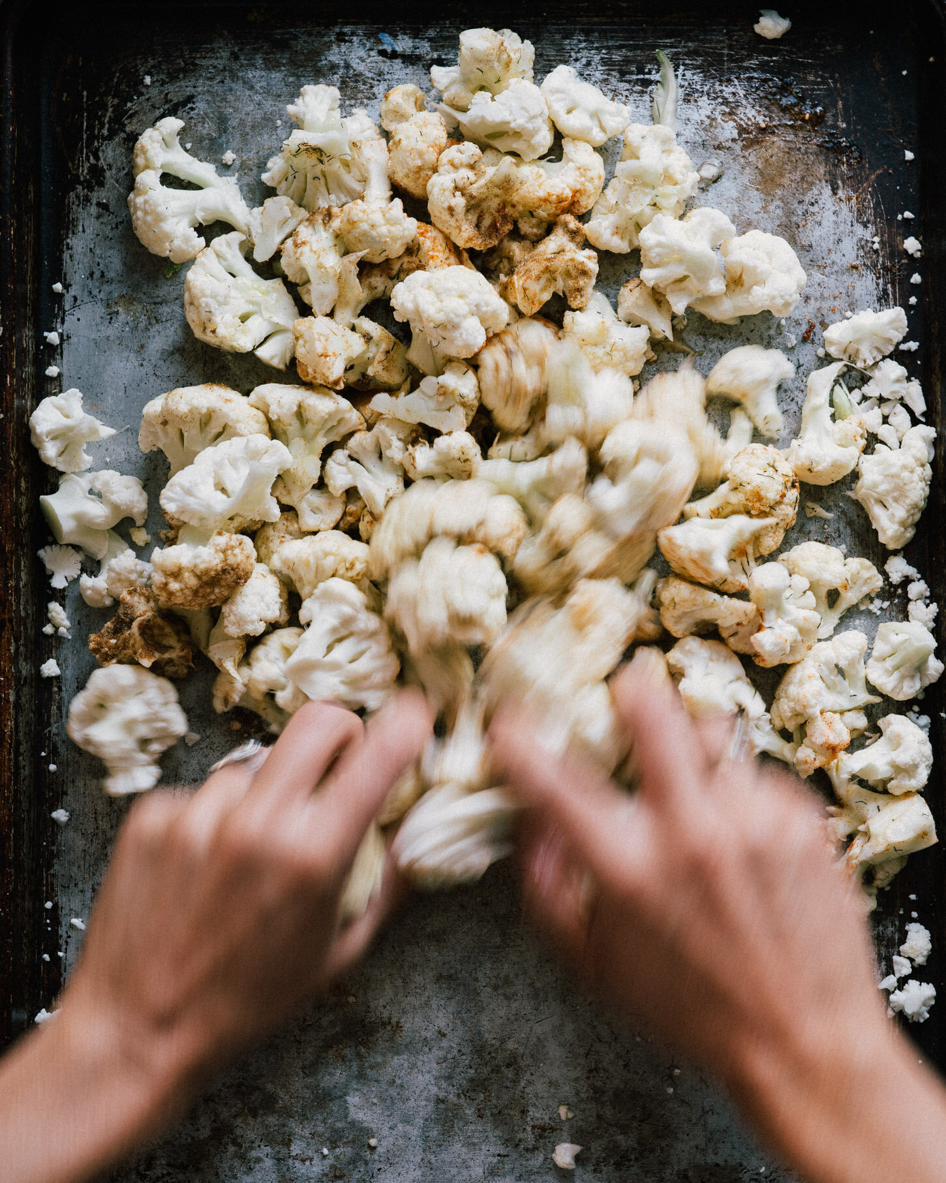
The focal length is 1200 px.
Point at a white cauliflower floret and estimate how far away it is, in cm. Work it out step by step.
Pixel: (305, 442)
Edges: (302, 385), (311, 529)
Size in pixels = sqrt((311 - 302)**2 + (529 - 385)**2) = 144 px
True size ~ 4.9 cm
Distance = focal length * true size / size in pixels = 1200 * 4.9 / 144 = 40.8 cm
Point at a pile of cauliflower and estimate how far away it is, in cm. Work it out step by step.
Pixel: (492, 461)
Edges: (52, 398), (932, 618)
Size in pixels = sqrt((932 - 52)**2 + (618 - 398)**2) = 907 px
True size ~ 30.9 cm
Distance = focal length * true size / size in pixels = 1200 * 30.9 / 907 = 40.9 cm
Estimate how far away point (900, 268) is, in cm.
43.1
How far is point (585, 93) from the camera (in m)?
0.41
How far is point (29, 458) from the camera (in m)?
0.42
